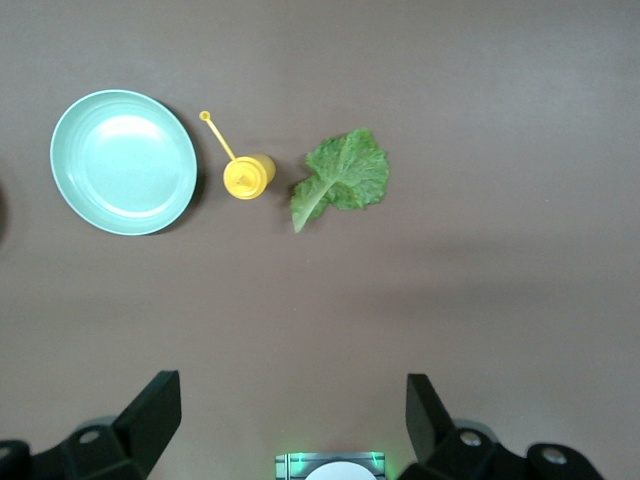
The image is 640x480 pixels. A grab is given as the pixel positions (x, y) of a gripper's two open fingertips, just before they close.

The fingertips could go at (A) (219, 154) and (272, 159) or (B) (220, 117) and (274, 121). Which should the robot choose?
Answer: A

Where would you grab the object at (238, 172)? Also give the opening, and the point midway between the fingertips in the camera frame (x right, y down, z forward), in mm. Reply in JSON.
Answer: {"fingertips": [[218, 184], [275, 163]], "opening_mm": 70, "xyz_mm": [-88, -78, 447]}

